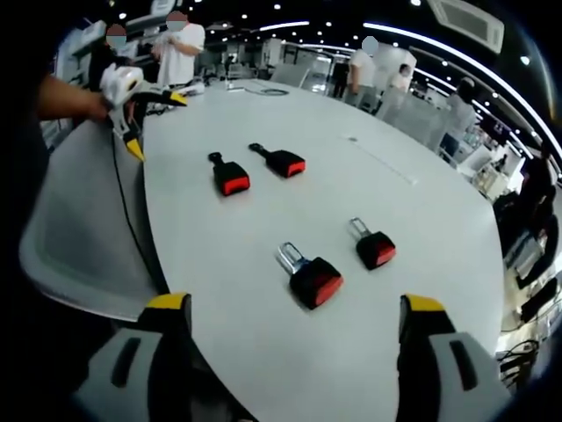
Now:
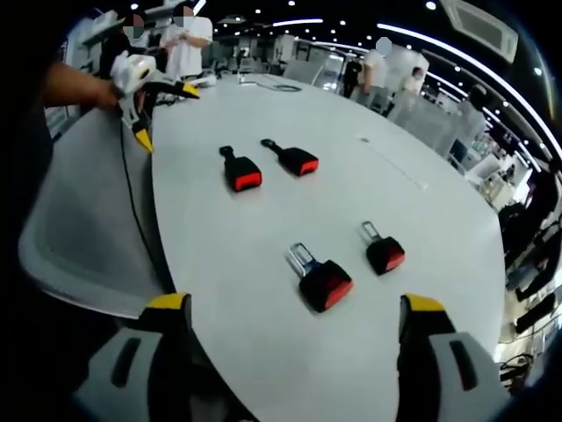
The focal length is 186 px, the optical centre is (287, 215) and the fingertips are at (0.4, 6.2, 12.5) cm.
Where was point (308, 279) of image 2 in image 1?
[298, 276]
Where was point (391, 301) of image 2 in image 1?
[384, 297]
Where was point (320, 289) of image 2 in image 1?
[310, 286]
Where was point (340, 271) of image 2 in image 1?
[329, 267]
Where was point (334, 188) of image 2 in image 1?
[321, 188]
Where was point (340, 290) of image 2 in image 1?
[330, 286]
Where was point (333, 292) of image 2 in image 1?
[323, 288]
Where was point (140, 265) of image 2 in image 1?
[135, 268]
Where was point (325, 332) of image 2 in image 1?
[318, 330]
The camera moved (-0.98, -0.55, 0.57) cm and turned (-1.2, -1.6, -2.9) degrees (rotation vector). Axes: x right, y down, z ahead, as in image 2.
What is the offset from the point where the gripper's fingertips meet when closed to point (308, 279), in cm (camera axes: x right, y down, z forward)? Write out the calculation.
Same point in image 1: (298, 276)
Lens distortion: small
Without the rotation = (298, 276) rotated by (1.2, 1.6, 2.9) degrees = (300, 272)
Shift in x = 300 − 308 = -8 px, too small to triangulate
Estimated depth ≈ 19.6 cm
Right of the camera ≈ 2.3 cm
Down from the camera ≈ 7.0 cm
Offset = (right, down, depth) − fingertips = (2.3, 7.0, 19.6) − (0.4, 6.2, 12.5) = (1.9, 0.8, 7.1) cm
Would the fingertips close on that exact spot? no
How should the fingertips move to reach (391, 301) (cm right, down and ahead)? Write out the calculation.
Same point in image 1: (384, 297)
Lens distortion: too large to triangulate
Estimated depth ≈ 20.7 cm
Right of the camera ≈ 14.3 cm
Down from the camera ≈ 11.9 cm
Offset = (right, down, depth) − fingertips = (14.3, 11.9, 20.7) − (0.4, 6.2, 12.5) = (13.9, 5.7, 8.2) cm
Would the fingertips close on that exact spot? no
